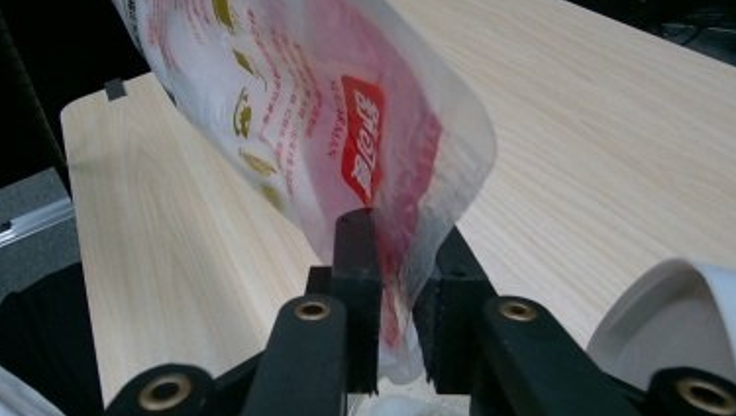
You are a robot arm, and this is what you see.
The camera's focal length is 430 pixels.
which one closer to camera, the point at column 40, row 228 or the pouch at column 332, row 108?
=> The pouch at column 332, row 108
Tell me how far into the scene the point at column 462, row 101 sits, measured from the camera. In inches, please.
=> 3.0 in
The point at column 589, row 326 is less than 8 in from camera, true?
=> Nope
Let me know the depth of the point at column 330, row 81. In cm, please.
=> 10.9 cm
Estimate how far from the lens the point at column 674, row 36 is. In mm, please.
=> 1548 mm
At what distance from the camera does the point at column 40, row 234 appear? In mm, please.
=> 1177 mm
